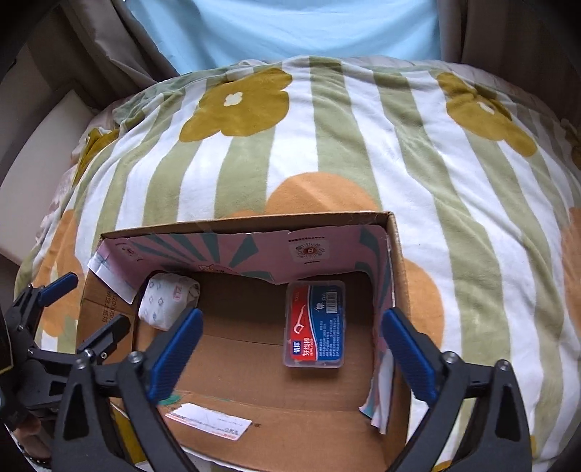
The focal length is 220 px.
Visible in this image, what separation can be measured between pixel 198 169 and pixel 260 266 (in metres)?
0.207

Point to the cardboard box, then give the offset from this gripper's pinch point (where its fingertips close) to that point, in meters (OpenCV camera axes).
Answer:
[254, 417], offset (-0.032, 0.104, 0.014)

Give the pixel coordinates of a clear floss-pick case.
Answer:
(315, 326)

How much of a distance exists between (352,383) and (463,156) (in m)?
0.351

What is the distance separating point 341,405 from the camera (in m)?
0.163

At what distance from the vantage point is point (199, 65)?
62.5cm

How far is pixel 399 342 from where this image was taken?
0.086 metres

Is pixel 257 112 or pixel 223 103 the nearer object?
pixel 257 112

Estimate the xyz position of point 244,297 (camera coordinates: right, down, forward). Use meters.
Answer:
(-0.049, 0.053, 0.231)

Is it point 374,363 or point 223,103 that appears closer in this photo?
point 374,363

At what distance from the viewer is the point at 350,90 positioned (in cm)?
35.1

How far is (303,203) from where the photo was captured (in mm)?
251

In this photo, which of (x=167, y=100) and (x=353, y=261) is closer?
(x=353, y=261)

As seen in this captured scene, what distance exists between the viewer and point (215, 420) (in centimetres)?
12.6

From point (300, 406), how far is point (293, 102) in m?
0.452

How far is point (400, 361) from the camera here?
0.270 ft

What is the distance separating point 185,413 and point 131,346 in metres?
0.161

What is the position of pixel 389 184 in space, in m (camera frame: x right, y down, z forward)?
(0.121, -0.077, 0.247)

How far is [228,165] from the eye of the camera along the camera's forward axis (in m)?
0.298
